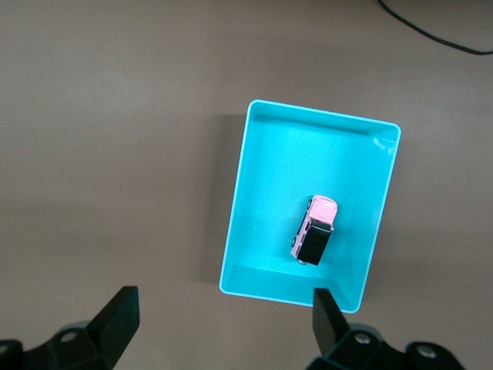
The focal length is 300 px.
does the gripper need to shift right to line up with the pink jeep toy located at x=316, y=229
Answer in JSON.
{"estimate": true}

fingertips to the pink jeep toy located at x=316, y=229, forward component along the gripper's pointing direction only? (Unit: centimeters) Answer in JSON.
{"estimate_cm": 36}

